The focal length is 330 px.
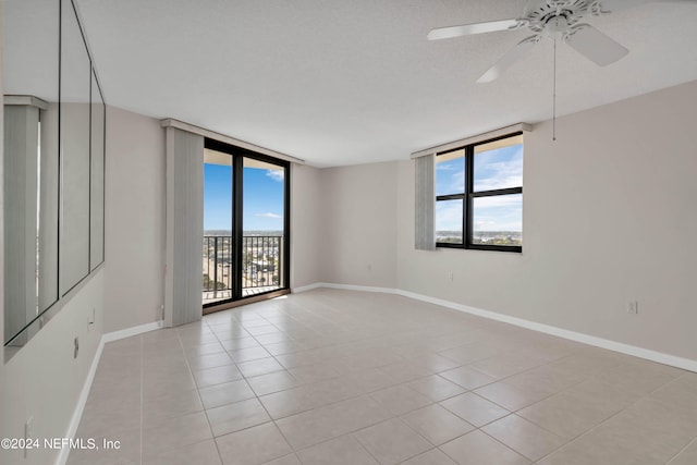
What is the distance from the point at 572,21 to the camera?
1749mm

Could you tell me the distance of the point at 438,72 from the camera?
8.66 feet

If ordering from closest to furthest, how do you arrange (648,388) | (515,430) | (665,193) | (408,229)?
(515,430), (648,388), (665,193), (408,229)

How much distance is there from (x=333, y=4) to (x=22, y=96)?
1529 mm

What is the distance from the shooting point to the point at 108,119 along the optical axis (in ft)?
11.0

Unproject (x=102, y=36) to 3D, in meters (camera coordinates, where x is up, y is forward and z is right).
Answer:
(1.30, 2.17, -1.63)

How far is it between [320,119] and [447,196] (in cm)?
250

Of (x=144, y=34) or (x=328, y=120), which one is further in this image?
(x=328, y=120)

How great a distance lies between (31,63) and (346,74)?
1.98 metres

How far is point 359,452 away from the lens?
1.76m

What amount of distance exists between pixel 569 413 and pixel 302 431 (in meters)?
1.74

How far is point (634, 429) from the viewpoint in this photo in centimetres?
199

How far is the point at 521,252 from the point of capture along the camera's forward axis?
13.6ft

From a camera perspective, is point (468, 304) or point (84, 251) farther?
point (468, 304)

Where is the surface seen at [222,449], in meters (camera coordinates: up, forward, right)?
(-1.18, 1.78, -0.69)

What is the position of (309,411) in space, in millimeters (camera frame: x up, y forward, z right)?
(-1180, 2152, -256)

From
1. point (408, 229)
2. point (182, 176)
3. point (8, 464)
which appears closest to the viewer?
point (8, 464)

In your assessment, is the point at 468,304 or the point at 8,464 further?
the point at 468,304

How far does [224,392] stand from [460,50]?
2998 millimetres

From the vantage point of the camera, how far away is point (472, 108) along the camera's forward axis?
3.45 meters

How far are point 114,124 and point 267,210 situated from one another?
2.72 metres

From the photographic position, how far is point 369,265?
20.6ft

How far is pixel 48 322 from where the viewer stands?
1435 millimetres
